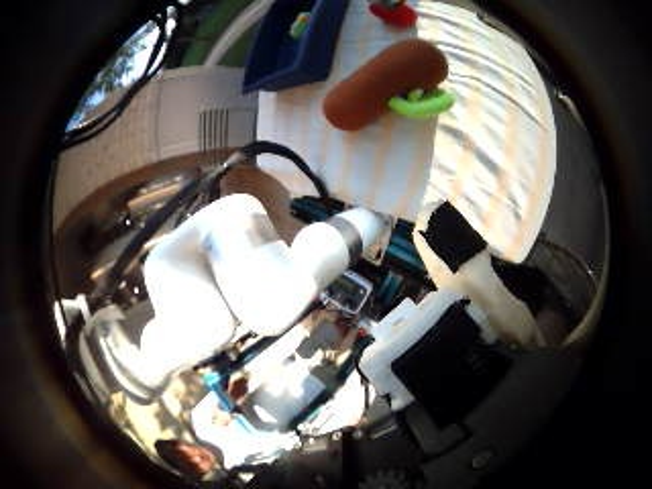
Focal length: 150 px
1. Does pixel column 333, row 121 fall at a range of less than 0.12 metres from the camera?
No
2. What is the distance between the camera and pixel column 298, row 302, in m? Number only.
0.164
